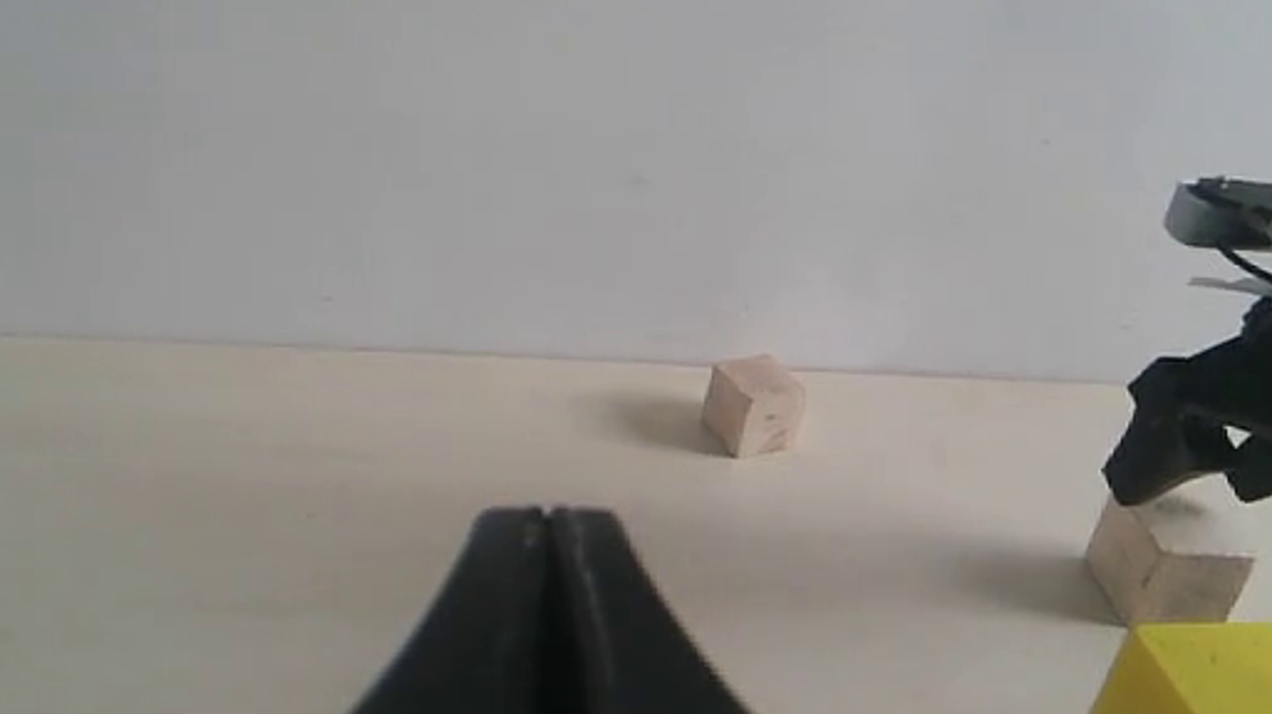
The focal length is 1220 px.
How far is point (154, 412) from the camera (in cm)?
66.3
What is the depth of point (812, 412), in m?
0.733
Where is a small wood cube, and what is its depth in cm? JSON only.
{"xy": [757, 397], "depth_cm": 66.9}
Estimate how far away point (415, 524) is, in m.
0.605
